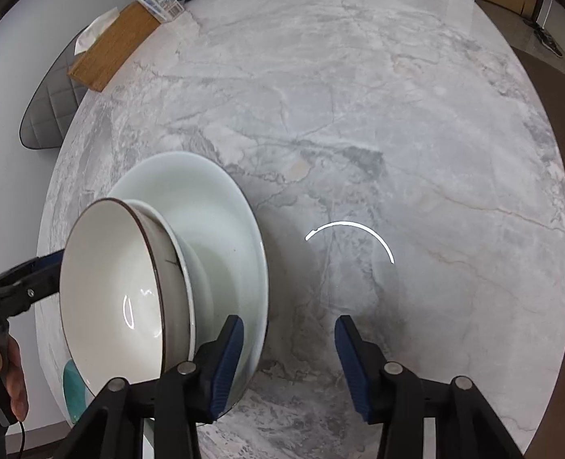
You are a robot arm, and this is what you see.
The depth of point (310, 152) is 18 cm.
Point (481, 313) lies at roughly 11 cm from the camera.
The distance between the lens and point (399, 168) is 15 cm.
